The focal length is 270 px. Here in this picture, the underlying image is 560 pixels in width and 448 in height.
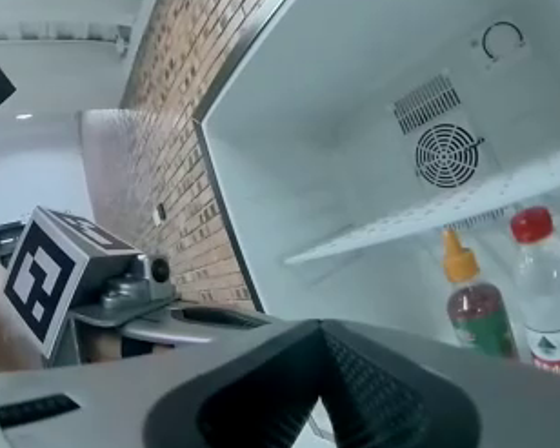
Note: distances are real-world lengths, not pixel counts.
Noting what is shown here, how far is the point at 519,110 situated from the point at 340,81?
0.21m

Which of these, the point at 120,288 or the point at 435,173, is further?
the point at 435,173

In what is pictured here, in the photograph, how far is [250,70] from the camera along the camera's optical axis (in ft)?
0.81

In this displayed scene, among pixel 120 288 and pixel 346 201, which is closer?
pixel 120 288

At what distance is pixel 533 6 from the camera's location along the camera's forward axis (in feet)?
0.49

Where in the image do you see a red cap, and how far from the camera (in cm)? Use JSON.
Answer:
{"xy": [531, 226], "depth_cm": 14.8}

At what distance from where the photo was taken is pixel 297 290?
34.4 centimetres

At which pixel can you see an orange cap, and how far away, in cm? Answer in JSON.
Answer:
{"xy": [460, 264], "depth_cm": 21.6}

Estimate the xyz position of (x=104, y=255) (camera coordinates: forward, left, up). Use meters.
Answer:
(0.153, 0.103, -0.021)

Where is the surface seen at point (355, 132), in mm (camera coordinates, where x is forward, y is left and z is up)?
(391, -114, 139)

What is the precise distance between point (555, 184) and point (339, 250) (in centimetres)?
18.5

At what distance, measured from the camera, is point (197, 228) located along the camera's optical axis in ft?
4.22

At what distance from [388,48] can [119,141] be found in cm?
246.5

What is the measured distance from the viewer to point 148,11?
1241 mm

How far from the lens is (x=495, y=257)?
28.3 cm

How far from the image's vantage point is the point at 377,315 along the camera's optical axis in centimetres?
39.3

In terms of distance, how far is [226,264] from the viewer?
45.40 inches

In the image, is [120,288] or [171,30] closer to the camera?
[120,288]

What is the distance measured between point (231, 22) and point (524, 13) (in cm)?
83.4
